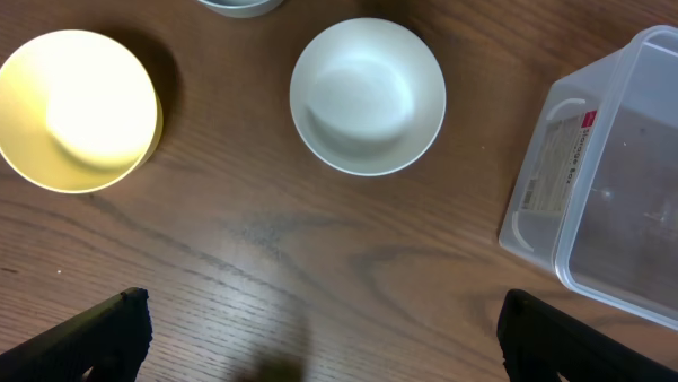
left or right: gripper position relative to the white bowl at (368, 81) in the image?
Left.
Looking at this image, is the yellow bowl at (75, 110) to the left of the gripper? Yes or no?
Yes.
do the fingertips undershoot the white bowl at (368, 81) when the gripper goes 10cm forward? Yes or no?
Yes.
